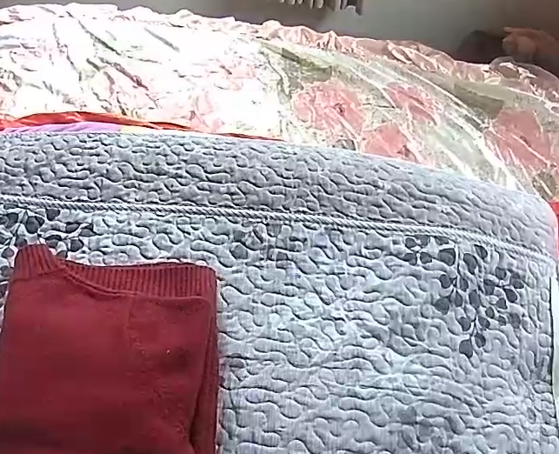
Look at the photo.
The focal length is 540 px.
What's the depth to the spot at [202, 367]?
[A] 87 mm
[B] 158 mm
[C] 287 mm
[D] 523 mm
D
Estimate the distance between the camera and the spot at [276, 431].
[A] 249 mm
[B] 2322 mm
[C] 1103 mm
[D] 524 mm
D
Tell me the distance from the viewpoint to the spot at [439, 238].
[A] 705 mm
[B] 431 mm
A
please estimate depth for the spot at [79, 450]
[A] 437 mm
[B] 96 mm
[C] 204 mm
A
